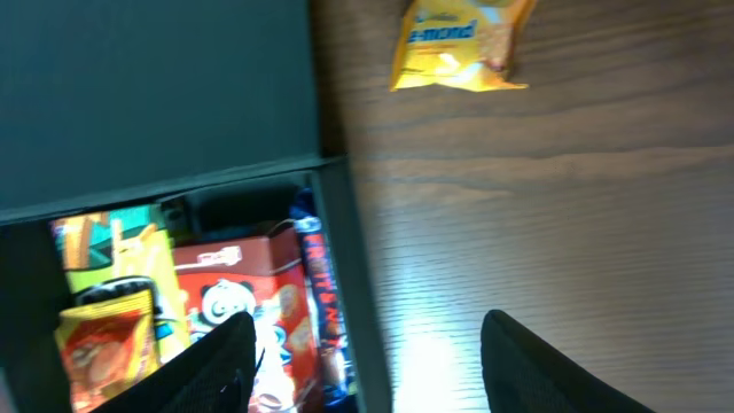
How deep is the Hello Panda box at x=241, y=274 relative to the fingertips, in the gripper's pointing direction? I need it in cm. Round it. about 10 cm
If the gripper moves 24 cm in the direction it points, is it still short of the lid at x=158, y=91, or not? no
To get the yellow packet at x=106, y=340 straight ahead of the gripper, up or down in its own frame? down
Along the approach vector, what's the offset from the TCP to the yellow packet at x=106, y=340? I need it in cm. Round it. about 9 cm
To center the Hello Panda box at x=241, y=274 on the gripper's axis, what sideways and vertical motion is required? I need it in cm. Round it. 7 cm left, 5 cm down
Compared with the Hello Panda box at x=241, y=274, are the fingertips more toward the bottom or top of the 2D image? bottom
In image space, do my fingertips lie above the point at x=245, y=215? no
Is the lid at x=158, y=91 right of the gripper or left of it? left
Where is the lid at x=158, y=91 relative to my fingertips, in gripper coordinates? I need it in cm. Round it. 10 cm left, 5 cm up, 11 cm forward
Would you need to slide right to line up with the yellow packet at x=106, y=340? no
